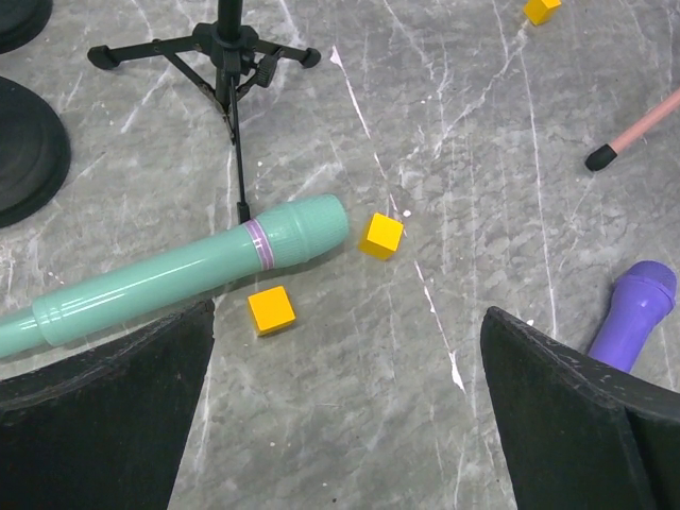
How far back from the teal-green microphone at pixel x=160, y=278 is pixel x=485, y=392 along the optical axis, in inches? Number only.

2.5

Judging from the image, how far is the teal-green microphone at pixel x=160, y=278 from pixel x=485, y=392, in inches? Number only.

10.0

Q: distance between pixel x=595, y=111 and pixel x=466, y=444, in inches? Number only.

15.6

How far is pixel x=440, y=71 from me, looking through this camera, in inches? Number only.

17.9

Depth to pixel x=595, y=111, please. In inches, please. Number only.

19.7

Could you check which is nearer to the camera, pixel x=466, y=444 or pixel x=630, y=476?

pixel x=630, y=476

